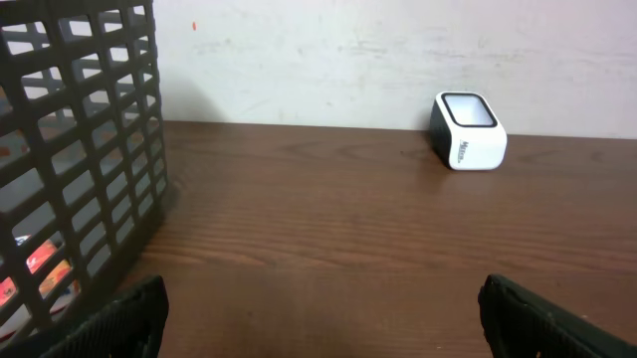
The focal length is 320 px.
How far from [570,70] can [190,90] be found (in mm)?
684

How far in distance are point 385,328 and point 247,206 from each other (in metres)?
0.215

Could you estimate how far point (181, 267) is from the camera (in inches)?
12.31

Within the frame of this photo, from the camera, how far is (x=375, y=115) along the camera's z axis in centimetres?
61.3

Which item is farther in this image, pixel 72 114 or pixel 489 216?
pixel 489 216

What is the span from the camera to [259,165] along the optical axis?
48.1 cm

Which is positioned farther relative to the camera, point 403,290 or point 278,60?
point 278,60

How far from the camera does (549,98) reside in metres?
0.597

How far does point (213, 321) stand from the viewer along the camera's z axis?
266mm

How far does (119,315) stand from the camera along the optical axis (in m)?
0.074

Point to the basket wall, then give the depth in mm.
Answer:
(76, 149), 212 mm

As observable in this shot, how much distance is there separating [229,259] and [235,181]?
145mm

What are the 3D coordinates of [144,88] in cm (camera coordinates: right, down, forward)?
(-15.3, -7.9, 27.7)

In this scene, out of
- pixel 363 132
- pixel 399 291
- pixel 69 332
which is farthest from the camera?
pixel 363 132

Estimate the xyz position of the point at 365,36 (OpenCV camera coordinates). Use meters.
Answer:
(0.074, -0.240, 0.541)

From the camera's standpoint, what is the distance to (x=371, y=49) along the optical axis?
0.551 meters

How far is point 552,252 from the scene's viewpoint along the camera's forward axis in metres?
0.355

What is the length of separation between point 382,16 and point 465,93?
0.187 meters
